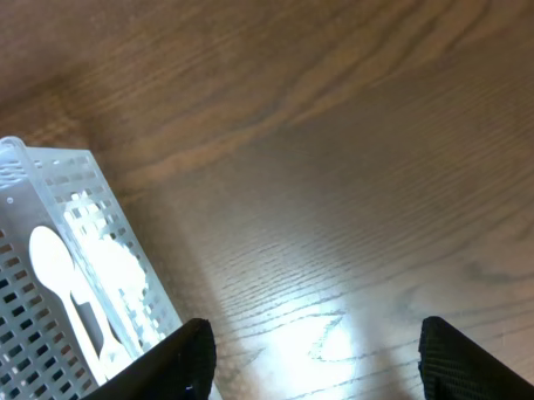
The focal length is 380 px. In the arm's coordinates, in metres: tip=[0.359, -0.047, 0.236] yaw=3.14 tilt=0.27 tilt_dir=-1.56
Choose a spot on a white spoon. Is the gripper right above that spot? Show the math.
White spoon: pixel (52, 262)
Spot straight below the gripper: (313, 202)
Offset right in the image: about -0.244 m
Offset up in the image: about -0.056 m
Image right, in the arm's axes = (cos(yaw), sin(yaw)) = (cos(3.14), sin(3.14)) = (-1.000, 0.002)
Image up, in the arm's axes = (-sin(yaw), cos(yaw)) = (-0.002, -1.000)
Move = offset right * image right + offset up * image up = -0.244 * (-1.000, 0.002) + (-0.056) * (-0.002, -1.000) = (0.244, 0.056) m
New position = tip + move = (0.359, -0.047) + (0.244, 0.056) = (0.603, 0.009) m
Distance to move = sqrt(0.244^2 + 0.056^2) = 0.250 m
Lined up (within 0.02 m)? 0.250 >= 0.02, so no
